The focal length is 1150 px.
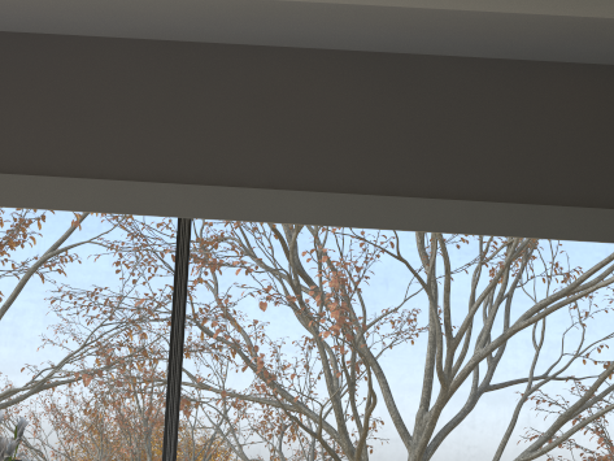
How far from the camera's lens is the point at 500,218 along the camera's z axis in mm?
5179

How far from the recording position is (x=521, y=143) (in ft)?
17.3

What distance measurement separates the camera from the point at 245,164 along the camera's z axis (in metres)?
5.14

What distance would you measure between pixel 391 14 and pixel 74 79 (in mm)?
1419

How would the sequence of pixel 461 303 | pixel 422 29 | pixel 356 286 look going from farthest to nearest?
pixel 356 286 > pixel 461 303 > pixel 422 29

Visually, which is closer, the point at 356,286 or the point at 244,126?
the point at 244,126

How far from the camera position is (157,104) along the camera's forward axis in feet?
17.0

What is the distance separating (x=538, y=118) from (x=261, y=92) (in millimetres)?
1232

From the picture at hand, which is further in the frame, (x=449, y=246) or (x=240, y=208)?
(x=449, y=246)

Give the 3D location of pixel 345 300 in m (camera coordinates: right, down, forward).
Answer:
(0.61, 1.12, 18.39)

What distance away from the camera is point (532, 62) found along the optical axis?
538cm

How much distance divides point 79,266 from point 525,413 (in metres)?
2.83

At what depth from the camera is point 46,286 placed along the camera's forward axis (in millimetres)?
7065

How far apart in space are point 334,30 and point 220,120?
0.63m

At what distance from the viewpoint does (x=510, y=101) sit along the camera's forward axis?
5.33 meters

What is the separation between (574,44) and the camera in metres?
5.21

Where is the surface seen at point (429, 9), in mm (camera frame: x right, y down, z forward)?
(490, -897, 4886)

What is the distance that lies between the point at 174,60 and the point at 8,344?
2.51 meters

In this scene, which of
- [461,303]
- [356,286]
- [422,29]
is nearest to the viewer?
[422,29]

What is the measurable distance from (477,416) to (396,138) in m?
2.24

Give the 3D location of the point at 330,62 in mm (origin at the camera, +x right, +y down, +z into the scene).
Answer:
(98, -747, 5291)

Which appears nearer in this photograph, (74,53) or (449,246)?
(74,53)

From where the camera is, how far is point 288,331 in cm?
693
